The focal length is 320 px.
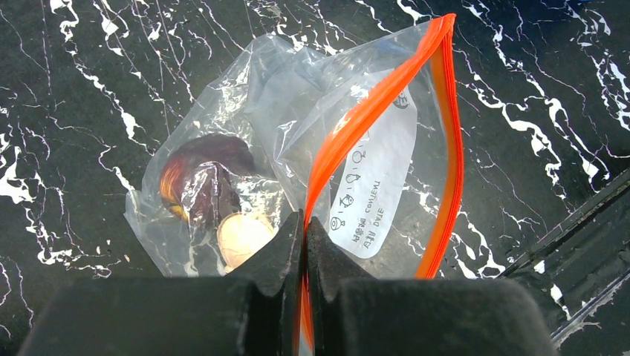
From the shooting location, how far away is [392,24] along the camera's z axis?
0.350m

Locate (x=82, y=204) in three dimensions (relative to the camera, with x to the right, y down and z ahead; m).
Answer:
(-0.221, 0.023, 0.309)

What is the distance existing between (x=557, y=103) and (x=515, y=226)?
14.6 cm

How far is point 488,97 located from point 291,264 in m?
0.344

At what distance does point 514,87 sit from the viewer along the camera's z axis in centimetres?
34.7

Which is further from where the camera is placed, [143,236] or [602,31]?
[602,31]

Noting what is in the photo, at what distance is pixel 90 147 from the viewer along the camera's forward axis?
0.316 m

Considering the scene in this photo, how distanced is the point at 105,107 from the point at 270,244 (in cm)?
30.7

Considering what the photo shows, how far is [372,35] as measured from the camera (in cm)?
34.7

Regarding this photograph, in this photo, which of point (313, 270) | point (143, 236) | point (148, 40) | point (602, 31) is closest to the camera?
point (313, 270)

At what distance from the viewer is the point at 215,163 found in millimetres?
321

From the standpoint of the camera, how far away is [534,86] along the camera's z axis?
0.349 m

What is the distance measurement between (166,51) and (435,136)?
29.6 cm

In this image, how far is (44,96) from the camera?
0.321m

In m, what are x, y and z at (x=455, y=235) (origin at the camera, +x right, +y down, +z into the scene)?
(0.147, 0.055, 0.323)

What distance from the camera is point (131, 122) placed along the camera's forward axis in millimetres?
322

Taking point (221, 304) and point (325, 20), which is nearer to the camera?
point (221, 304)
